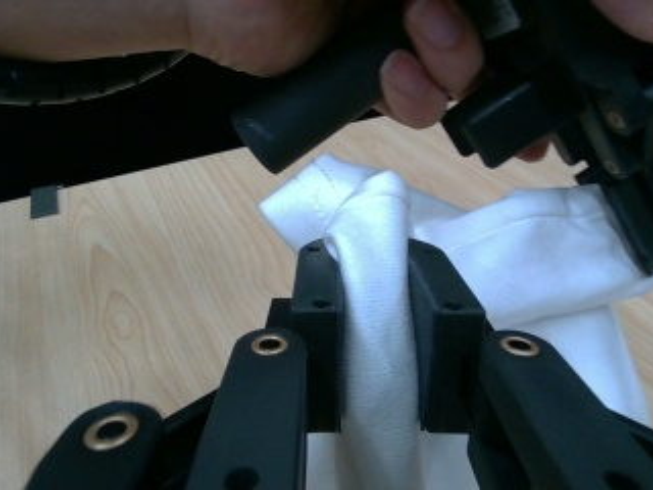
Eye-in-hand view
Given the cloth at x=374, y=307 and point x=537, y=239, return the one closer to the camera. Answer in a sentence.
When the cloth at x=374, y=307 and point x=537, y=239 are compared by distance to the camera, the closer is the cloth at x=374, y=307.

Depth of point x=219, y=305 from the viewer? Answer in a sentence.
Point x=219, y=305 appears at a camera distance of 30 centimeters.

Assess if point x=54, y=437 is at a larger distance from the camera than point x=484, y=348. Yes or no?
Yes

What distance separates point x=245, y=119 from the camera? Answer in a sentence.
Seen from the camera, point x=245, y=119 lies at a depth of 13 centimeters.

Does point x=476, y=350 fall at a range of less than 10 centimeters from the camera? Yes or no?
Yes

What's the z-distance of point x=264, y=419 from the camera? Answer in a sentence.
Point x=264, y=419 lies at roughly 5 centimeters from the camera.

Report the point-to-point distance between the cloth at x=374, y=307 and point x=219, y=305. Answer in a sentence.
distance from the cloth at x=374, y=307 to point x=219, y=305 is roughly 23 centimeters

